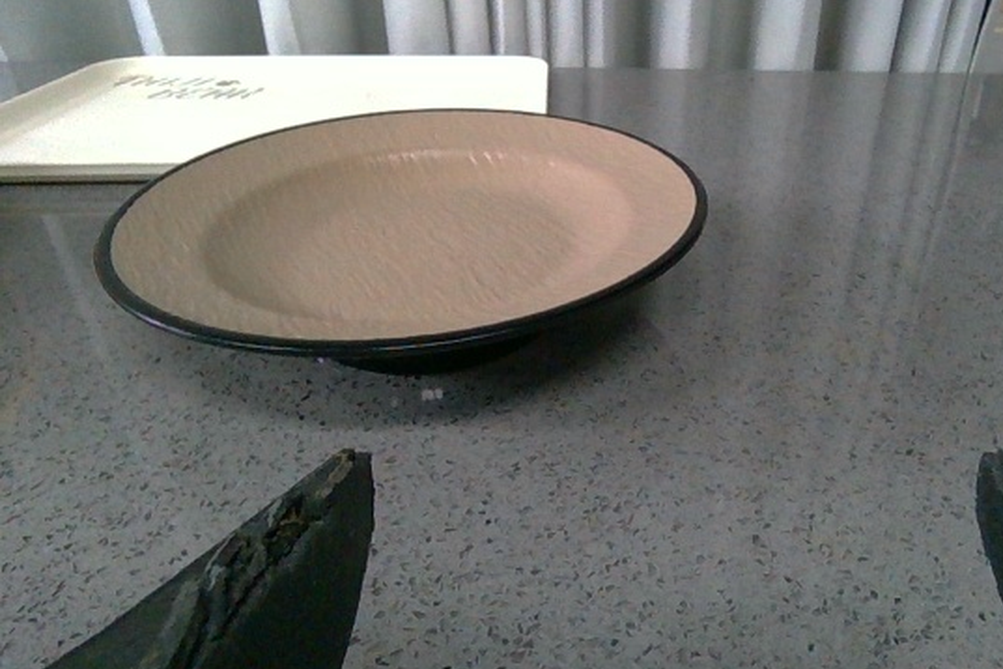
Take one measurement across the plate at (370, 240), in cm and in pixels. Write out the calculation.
True size: about 20.6 cm
Opposite edges: (96, 263), (704, 212)
Size in pixels = sqrt((704 - 96)^2 + (263 - 212)^2) = 610 px
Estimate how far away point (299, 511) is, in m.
0.083
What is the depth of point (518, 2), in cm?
66.0
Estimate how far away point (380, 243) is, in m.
0.315
